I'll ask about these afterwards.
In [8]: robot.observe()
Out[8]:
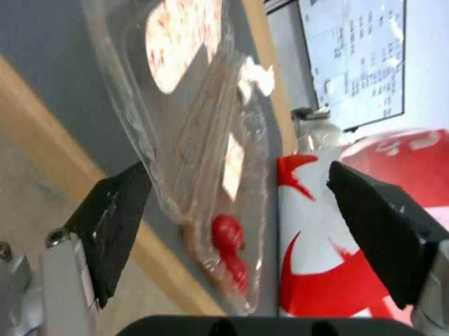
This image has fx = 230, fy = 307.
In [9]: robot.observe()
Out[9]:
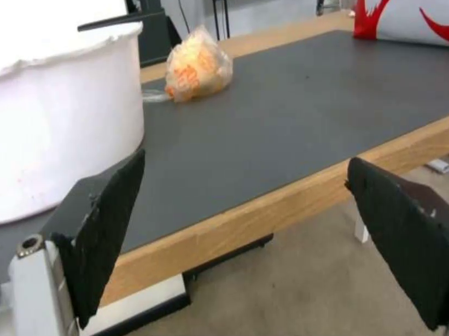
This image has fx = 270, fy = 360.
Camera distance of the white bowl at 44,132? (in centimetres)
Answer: Looks like 19.1 cm.
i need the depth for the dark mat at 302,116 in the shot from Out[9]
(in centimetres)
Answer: Depth: 28.8 cm.
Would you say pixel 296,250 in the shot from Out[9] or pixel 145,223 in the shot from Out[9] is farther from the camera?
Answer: Pixel 296,250 in the shot from Out[9] is deeper.
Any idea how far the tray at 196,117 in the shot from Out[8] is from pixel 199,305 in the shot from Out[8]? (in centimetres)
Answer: Roughly 12.1 cm in a straight line.
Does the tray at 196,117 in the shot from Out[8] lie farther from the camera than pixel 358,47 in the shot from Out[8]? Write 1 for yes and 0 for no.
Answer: 0
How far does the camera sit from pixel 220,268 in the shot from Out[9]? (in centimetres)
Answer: Roughly 120.3 cm from the viewpoint.
